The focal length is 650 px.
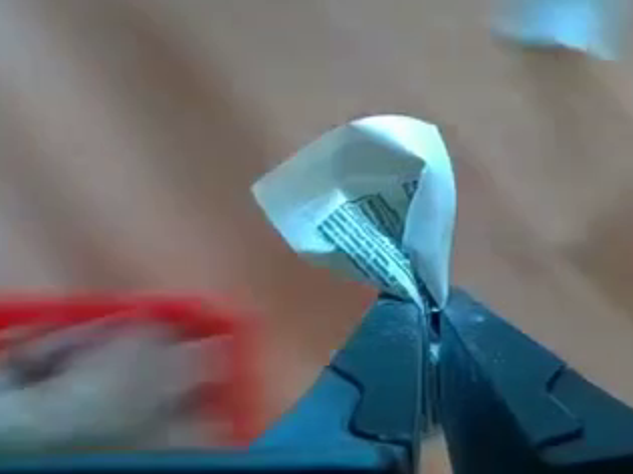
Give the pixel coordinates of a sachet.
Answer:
(366, 211)

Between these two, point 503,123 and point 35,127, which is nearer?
point 503,123

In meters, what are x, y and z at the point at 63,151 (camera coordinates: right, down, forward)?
(-0.083, -0.029, 0.222)

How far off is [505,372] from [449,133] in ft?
0.421

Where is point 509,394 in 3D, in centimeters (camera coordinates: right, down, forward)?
(2.0, 1.7, 6.9)

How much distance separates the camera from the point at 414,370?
7.6 centimetres

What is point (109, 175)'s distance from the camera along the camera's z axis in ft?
0.718

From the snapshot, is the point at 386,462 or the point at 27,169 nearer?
the point at 386,462

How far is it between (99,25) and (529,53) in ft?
0.451

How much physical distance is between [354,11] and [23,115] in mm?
117

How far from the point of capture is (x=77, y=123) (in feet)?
0.723

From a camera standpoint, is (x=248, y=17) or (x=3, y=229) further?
(x=3, y=229)

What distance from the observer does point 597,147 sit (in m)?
0.182

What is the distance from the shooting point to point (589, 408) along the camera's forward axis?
0.213 ft

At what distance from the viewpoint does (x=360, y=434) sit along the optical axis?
0.062 m

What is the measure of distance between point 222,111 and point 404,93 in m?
0.058

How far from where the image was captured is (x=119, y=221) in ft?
0.719

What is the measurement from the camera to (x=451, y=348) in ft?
0.285
